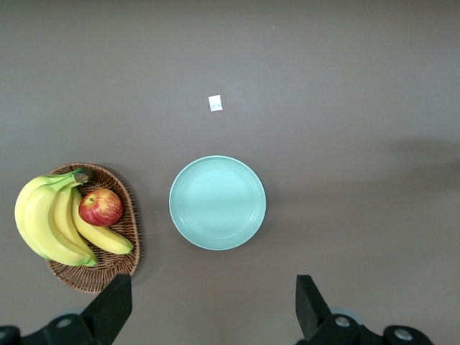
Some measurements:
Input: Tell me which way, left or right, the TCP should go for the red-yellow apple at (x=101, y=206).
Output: left
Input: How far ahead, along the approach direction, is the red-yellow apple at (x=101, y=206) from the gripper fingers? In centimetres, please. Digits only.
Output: 35.8
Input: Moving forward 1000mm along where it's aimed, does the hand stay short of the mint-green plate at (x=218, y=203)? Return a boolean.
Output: false
